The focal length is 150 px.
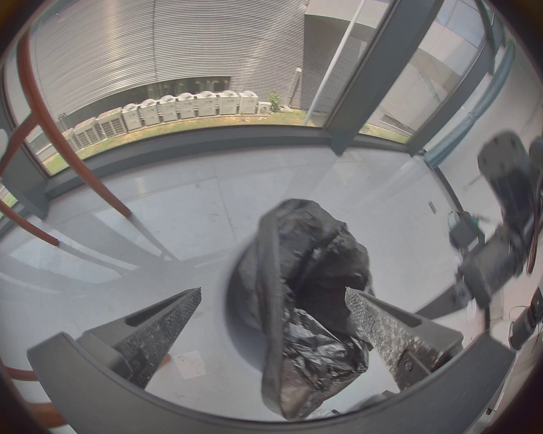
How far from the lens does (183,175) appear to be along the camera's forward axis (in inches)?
18.64

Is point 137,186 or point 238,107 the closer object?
point 137,186

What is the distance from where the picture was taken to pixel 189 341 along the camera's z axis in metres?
0.275

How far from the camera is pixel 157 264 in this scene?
334 millimetres

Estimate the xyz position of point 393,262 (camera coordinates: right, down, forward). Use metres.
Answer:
(0.529, 0.195, 0.544)

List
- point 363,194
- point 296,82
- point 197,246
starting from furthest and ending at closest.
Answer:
1. point 363,194
2. point 296,82
3. point 197,246

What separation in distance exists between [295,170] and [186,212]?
44.2 cm

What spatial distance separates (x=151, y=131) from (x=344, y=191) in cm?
83.4

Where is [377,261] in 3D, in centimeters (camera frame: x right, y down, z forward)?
(42.4, 17.7, 52.3)

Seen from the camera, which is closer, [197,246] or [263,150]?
[197,246]

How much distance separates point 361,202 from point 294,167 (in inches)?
13.88

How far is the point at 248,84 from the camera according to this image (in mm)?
455

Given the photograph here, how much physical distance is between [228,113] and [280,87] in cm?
23.9

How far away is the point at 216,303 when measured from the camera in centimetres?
33.8

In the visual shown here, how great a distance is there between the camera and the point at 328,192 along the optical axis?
24.08 inches

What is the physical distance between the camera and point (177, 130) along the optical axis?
487 mm

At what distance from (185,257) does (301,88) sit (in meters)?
0.779

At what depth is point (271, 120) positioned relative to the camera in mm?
628

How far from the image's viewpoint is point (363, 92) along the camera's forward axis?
1.639 feet

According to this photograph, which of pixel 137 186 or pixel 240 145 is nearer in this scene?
pixel 137 186

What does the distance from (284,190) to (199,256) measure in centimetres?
36.3

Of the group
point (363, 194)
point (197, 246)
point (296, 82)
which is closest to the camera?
point (197, 246)

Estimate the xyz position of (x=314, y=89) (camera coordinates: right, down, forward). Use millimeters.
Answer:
(199, -579, 555)
